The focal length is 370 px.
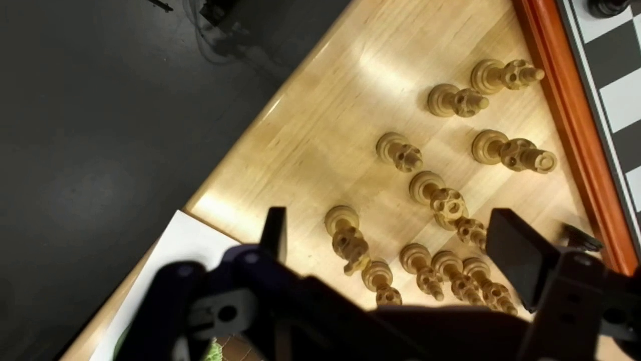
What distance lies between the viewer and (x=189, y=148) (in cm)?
132.4

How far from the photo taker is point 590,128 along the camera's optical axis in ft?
0.992

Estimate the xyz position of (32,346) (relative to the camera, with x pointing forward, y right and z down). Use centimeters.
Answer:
(145.2, -114.0, 65.4)

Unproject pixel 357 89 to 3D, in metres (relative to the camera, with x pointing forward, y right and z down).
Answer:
(0.303, 0.030, -0.075)

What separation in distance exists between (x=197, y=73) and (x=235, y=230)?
107.2 cm

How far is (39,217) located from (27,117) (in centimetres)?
36.0

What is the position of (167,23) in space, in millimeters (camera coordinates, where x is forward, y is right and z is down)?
(1203, -504, -515)

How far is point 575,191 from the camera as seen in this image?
1.097 feet

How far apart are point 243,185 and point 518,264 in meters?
0.232

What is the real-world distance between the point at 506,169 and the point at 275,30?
1085 millimetres

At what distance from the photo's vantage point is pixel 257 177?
0.318 meters

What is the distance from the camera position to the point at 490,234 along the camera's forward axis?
0.517 feet

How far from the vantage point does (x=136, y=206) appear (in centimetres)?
136.1

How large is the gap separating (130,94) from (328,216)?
1188mm

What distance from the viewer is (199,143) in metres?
1.322

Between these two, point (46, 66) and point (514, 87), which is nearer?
point (514, 87)

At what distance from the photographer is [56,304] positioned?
141.9cm

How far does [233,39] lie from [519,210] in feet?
3.718

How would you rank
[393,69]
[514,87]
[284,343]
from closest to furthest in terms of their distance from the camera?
1. [284,343]
2. [514,87]
3. [393,69]

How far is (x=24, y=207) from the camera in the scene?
132.1cm

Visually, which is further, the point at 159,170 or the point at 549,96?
the point at 159,170

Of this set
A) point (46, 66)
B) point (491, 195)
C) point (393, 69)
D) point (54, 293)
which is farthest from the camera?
point (54, 293)

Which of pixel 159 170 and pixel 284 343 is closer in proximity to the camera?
pixel 284 343
